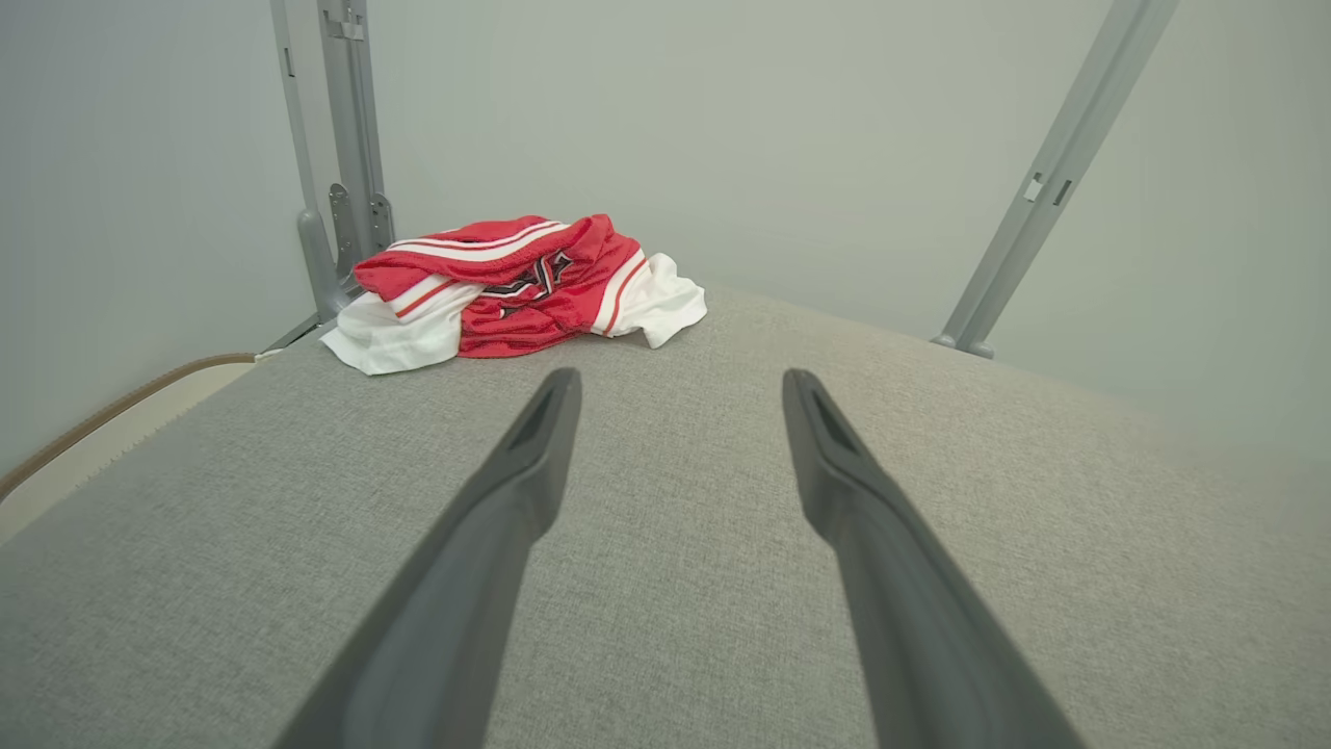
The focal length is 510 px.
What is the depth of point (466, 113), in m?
0.724
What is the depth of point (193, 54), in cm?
48.1
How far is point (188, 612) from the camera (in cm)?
18.3
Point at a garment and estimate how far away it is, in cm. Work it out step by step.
Location: (487, 289)
Opposite edges: (504, 221), (517, 355)
Size in pixels = sqrt((517 - 504)**2 + (355 - 221)**2) = 135 px
True size ~ 9.2 cm
Depth = focal length * true size / size in pixels = 510 * 9.2 / 135 = 34.8 cm
